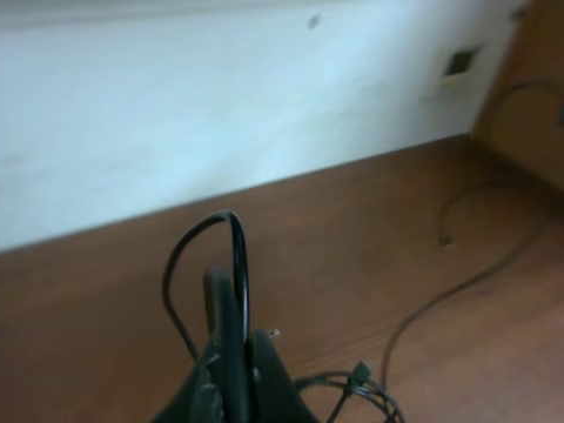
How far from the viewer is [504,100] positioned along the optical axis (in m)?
1.029

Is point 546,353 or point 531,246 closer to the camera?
point 546,353

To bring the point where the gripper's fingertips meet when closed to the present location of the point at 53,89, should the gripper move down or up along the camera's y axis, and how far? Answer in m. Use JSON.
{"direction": "up", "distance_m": 0.211}

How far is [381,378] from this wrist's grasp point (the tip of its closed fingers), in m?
0.508

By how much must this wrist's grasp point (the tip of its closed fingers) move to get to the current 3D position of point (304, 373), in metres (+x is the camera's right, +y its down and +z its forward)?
(0.040, 0.190, 0.437)

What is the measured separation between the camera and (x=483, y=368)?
572 millimetres

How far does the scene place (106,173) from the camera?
64.6cm

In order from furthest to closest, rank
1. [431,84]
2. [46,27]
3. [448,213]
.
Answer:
[431,84]
[448,213]
[46,27]

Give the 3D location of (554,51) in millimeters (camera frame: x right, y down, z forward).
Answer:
(611, -362, 908)

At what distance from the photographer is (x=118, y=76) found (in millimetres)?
561

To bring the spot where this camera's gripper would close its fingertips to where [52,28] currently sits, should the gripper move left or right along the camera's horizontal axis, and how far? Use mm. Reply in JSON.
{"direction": "left", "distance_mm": 298}

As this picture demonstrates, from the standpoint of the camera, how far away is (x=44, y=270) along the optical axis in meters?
0.605

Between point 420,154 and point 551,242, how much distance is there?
35.0cm

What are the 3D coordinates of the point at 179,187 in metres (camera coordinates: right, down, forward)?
(-0.205, -0.048, 0.743)

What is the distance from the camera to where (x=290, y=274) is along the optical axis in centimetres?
66.3

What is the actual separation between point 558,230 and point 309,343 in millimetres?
615

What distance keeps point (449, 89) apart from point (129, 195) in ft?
2.604

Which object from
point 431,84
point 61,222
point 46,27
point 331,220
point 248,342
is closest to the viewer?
point 248,342

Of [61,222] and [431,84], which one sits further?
[431,84]

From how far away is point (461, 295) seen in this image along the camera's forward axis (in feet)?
2.202

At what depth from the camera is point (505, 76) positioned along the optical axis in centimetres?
101.1

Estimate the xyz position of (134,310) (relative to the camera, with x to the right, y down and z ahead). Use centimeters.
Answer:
(-22.8, 15.4, 57.1)

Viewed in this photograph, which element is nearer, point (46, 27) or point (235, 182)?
point (46, 27)

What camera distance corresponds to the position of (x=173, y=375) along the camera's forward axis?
19.86 inches

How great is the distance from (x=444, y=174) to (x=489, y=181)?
10.4 centimetres

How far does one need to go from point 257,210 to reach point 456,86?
60.0 centimetres

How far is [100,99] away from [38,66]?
3.67 inches
